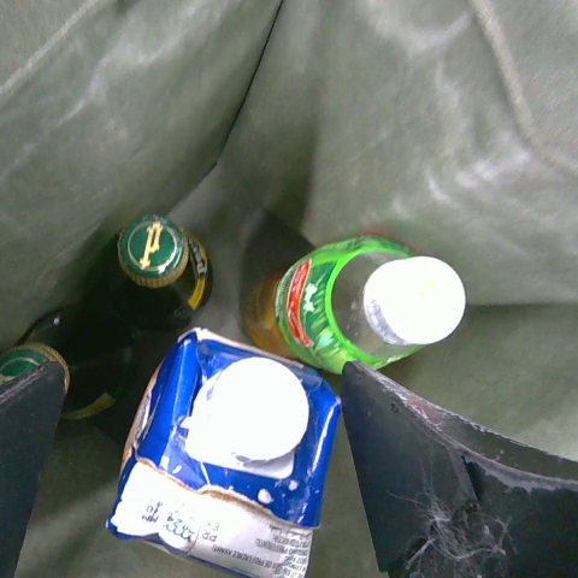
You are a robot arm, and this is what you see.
Q: If a crop mistakenly cut the white cap at (x=416, y=294) out of the photo, which half was kept, left or right?
A: left
Q: Should the gripper head right in the camera's view if it wants to get sideways closer to the bottle at (x=359, y=300)?
A: yes
Q: Would it be wrong to say the white cap at (x=416, y=294) is in the left half of the picture?
A: yes
Q: Measuring the gap starting at the gripper and ending at the bottle at (x=359, y=300), which direction would the ruler point, from the camera's view, left or right?
A: right
